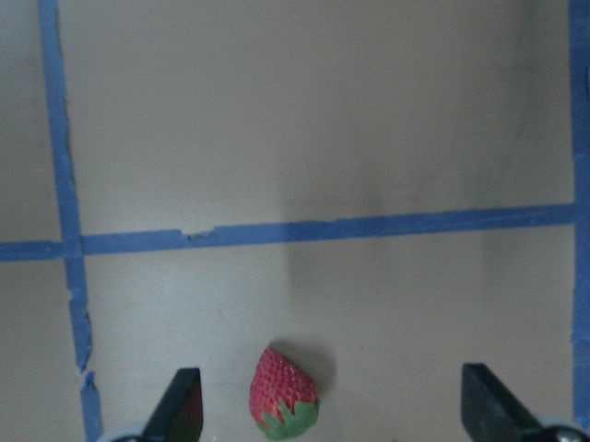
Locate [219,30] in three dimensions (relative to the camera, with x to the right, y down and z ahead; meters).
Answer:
(-0.035, -0.088, 0.197)

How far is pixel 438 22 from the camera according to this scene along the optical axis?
0.634ft

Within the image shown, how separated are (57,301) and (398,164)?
0.589 feet

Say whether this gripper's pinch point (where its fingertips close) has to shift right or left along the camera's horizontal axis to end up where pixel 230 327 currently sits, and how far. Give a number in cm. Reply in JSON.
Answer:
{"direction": "left", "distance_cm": 4.5}

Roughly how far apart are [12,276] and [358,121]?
7.30 inches

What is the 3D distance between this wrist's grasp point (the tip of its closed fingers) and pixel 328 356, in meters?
0.051

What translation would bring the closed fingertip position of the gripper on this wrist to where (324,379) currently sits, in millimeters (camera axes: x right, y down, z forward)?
(2, 21, 52)

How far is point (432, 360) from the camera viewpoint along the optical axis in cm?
20.9

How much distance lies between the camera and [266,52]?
0.646 ft

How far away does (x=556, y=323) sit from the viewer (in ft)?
0.673

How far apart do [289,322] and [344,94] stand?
0.112 m

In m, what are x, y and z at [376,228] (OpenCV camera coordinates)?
(0.038, 0.003, 0.203)

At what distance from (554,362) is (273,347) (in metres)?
0.137

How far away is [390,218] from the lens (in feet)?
0.665

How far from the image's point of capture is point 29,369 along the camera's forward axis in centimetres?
21.6

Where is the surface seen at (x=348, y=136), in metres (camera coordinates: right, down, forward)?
(0.024, -0.040, 0.199)

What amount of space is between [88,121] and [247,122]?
0.076m

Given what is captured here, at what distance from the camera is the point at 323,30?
19.5 centimetres

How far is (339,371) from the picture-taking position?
0.212 metres

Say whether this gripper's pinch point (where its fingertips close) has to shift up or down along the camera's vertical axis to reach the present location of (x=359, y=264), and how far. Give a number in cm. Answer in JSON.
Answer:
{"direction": "up", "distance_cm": 3.7}

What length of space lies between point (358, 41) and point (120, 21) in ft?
0.362

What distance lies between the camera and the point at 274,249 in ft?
0.676
